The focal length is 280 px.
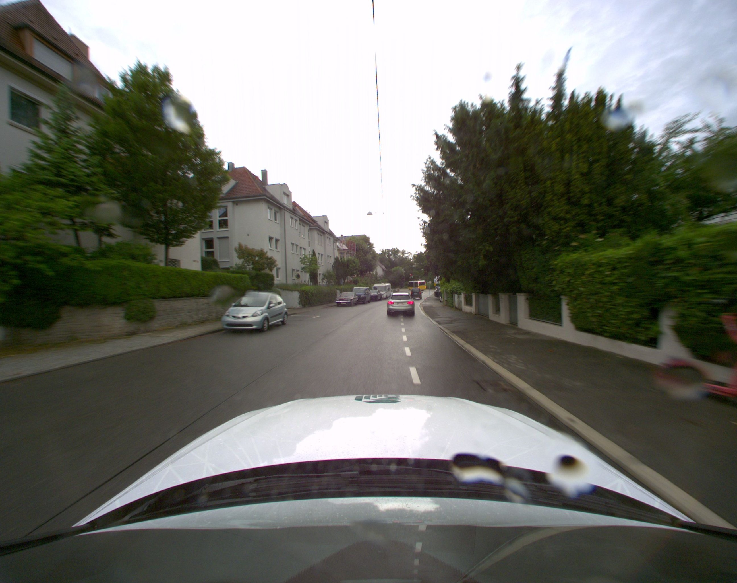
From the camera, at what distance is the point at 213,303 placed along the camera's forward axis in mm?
13619

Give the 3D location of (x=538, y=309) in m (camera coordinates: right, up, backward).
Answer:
(5.23, -0.60, -8.72)

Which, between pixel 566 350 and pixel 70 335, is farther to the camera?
pixel 70 335

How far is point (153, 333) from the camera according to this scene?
9.60 m

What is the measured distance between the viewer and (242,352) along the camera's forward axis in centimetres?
693

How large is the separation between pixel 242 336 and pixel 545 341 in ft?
32.1

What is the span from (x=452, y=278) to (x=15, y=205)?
14933 mm

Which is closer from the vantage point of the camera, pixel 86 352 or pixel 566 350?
pixel 566 350

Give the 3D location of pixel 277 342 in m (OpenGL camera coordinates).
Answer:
(-2.93, -1.59, -8.41)

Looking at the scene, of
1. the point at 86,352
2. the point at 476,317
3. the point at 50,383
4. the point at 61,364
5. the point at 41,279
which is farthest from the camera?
the point at 476,317

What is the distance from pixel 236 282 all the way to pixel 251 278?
13.5 feet

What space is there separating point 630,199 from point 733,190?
2.76 m

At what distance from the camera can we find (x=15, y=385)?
15.1ft

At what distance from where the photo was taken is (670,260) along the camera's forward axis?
167 inches

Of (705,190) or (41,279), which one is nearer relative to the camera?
(705,190)

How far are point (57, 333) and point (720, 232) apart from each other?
1567 centimetres

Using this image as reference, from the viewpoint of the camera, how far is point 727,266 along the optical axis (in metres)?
3.54

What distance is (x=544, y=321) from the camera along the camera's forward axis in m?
8.56

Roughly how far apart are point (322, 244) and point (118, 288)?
32.6m

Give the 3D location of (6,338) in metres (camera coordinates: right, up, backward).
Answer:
(-11.27, -1.49, -8.47)

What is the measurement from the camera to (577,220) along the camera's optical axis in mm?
7082

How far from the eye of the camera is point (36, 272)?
27.7ft

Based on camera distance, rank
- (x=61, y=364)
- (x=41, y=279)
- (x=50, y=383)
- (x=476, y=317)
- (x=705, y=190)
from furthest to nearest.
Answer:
(x=476, y=317), (x=41, y=279), (x=705, y=190), (x=61, y=364), (x=50, y=383)
